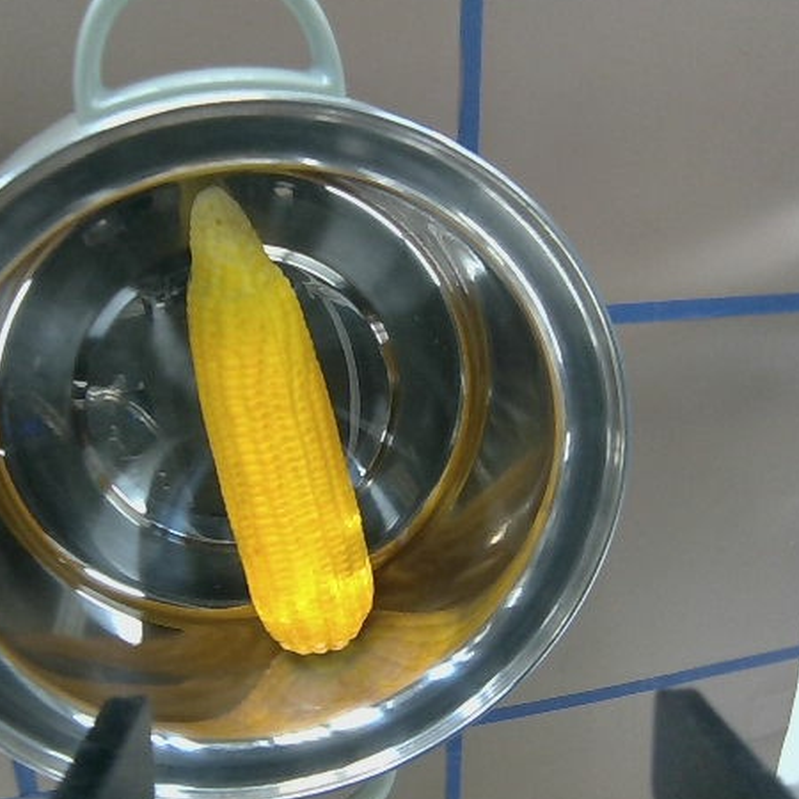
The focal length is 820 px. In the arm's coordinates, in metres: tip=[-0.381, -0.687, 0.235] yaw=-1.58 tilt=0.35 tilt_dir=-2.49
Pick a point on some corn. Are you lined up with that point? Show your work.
Corn: at (265, 403)
Going straight down, the gripper lands at: (277, 434)
Gap right in the image ≈ -0.004 m
Gap up in the image ≈ 0.012 m
Image right, in the arm's axes = (cos(yaw), sin(yaw)) = (cos(-1.58), sin(-1.58)) = (-0.009, -1.000)
Image up, in the arm's axes = (-sin(yaw), cos(yaw)) = (1.000, -0.009)
Move = gap right × image right + gap up × image up = -0.004 × (-0.009, -1.000) + 0.012 × (1.000, -0.009) = (0.012, 0.004) m
Target = tip + move = (-0.381, -0.687) + (0.012, 0.004) = (-0.369, -0.683) m
Distance to move = √(0.012² + 0.004²) = 0.013 m
Lined up (within 0.02 m)? 0.013 < 0.02, so yes
